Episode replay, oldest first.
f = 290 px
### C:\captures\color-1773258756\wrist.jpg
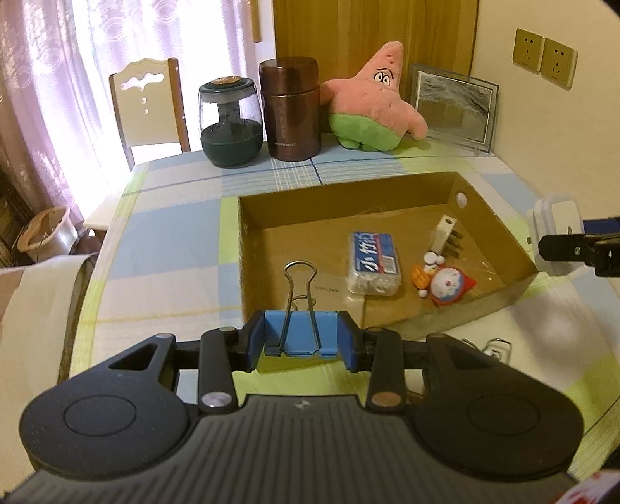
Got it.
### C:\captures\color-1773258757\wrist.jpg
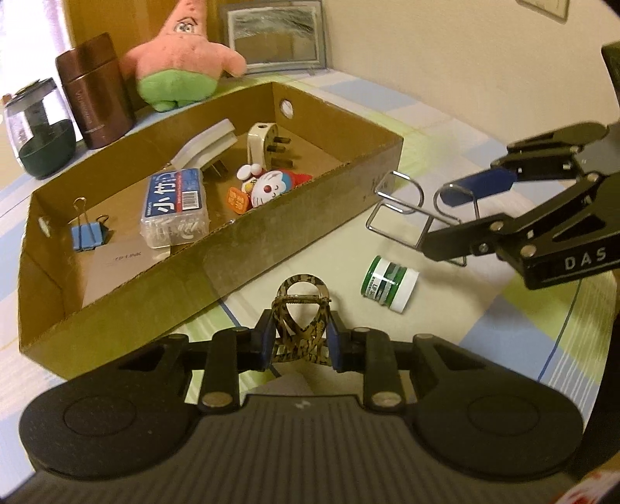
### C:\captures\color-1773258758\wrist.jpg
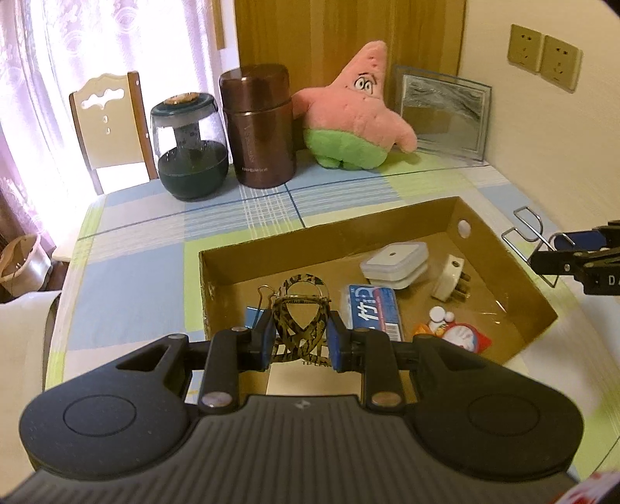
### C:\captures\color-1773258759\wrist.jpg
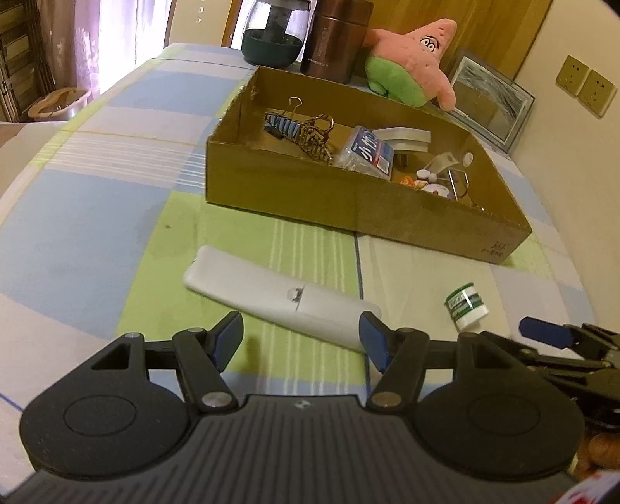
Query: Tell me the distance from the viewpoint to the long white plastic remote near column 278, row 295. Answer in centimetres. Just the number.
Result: 19.6
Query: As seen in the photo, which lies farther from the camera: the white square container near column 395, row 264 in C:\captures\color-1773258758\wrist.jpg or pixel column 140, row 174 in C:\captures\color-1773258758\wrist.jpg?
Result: pixel column 140, row 174 in C:\captures\color-1773258758\wrist.jpg
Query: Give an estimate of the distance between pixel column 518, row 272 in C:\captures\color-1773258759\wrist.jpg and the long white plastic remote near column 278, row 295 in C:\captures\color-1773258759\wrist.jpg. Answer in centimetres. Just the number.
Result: 31.5
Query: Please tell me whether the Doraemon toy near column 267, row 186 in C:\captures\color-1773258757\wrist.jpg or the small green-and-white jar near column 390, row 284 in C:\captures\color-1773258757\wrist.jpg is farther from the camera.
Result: Doraemon toy
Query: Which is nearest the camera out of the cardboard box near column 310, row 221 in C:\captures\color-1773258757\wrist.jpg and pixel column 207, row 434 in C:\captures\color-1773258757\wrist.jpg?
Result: pixel column 207, row 434 in C:\captures\color-1773258757\wrist.jpg
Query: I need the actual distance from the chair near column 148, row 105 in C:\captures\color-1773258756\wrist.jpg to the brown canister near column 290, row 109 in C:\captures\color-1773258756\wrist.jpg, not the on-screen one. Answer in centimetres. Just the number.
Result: 87.9
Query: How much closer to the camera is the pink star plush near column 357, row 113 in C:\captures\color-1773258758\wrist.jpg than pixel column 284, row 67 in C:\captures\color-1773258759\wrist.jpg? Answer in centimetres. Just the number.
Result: 9.3
